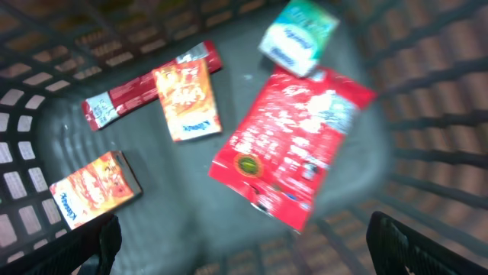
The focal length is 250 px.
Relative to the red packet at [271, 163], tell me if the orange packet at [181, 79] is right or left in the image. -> Left
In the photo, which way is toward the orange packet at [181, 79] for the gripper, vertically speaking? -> Up
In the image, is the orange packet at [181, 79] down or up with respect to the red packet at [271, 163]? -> Up
